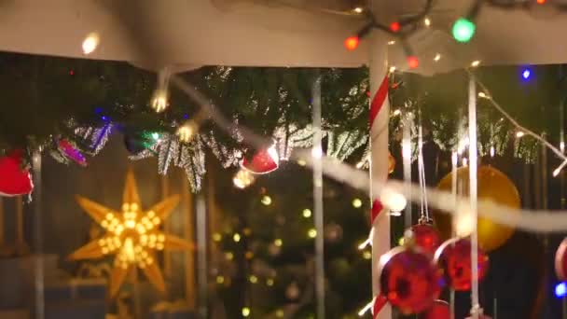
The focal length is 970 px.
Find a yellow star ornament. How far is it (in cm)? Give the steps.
Position in the image: (131, 236)
Edge pixels: (126, 175), (162, 292)
Apparent size = sqrt((162 - 126)^2 + (292 - 175)^2) = 122 px
True size: about 50.4 cm
Distance = focal length * true size / apparent size = 970 * 50.4 / 122 = 400.7 cm
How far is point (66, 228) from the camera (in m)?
4.06
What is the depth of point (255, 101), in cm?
232.6
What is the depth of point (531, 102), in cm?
247.2
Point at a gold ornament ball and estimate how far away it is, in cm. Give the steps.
Position in the image: (486, 191)
Edge pixels: (480, 166), (484, 250)
Apparent size = sqrt((484 - 480)^2 + (250 - 166)^2) = 84 px
True size: about 21.7 cm
Distance = focal length * true size / apparent size = 970 * 21.7 / 84 = 250.6 cm
